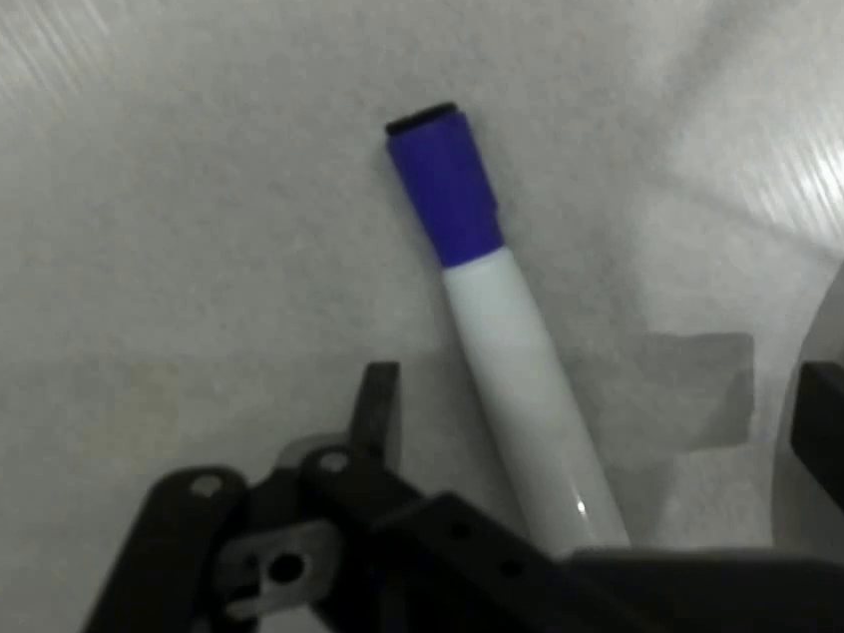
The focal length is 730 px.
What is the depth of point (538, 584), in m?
0.08
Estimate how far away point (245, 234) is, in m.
0.17
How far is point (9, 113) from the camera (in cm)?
16.3
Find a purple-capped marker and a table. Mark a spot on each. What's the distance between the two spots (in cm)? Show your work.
Purple-capped marker: pixel (525, 375), depth ≈ 15.7 cm
Table: pixel (112, 261), depth ≈ 17.0 cm
Gap across the image ≈ 9.8 cm
Depth gap = 17.0 − 15.7 = 1.3 cm
Total distance = √(gap across the image² + depth gap²) = √(9.8² + 1.3²) = 9.9 cm
